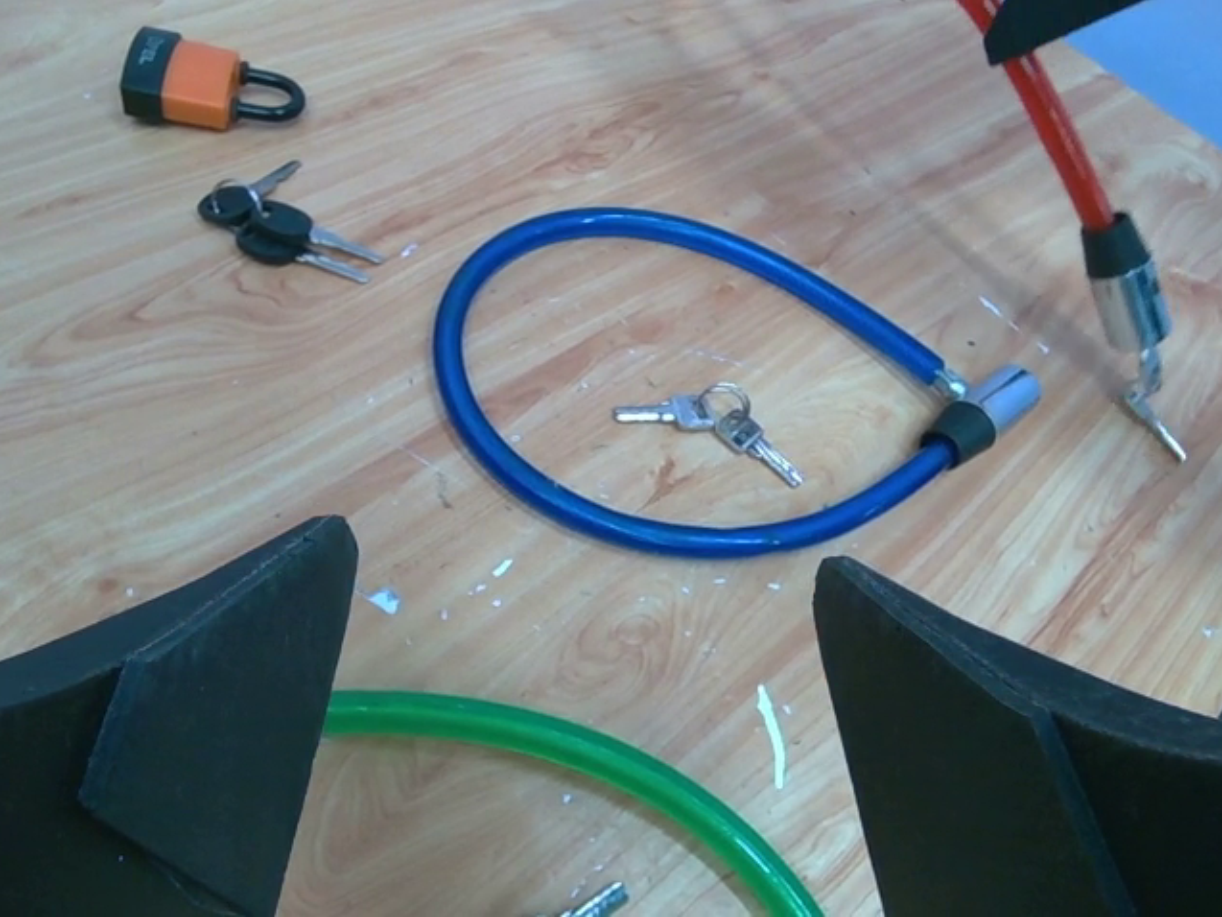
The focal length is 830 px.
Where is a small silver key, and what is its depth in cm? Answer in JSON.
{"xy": [683, 409], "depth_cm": 33.8}
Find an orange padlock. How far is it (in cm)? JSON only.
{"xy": [187, 77], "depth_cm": 35.6}
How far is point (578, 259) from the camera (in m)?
0.374
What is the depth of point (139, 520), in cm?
27.1
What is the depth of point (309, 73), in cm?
40.5
